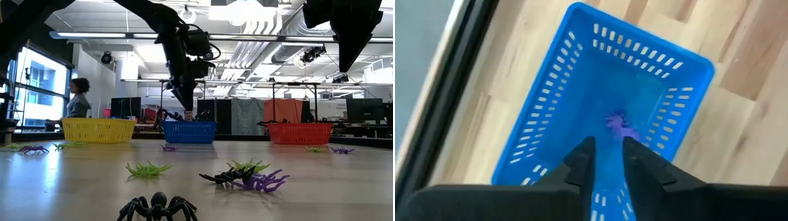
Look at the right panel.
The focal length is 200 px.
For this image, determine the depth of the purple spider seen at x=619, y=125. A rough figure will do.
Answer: approx. 0.20 meters
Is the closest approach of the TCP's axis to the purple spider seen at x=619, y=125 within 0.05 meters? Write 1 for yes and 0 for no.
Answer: 1
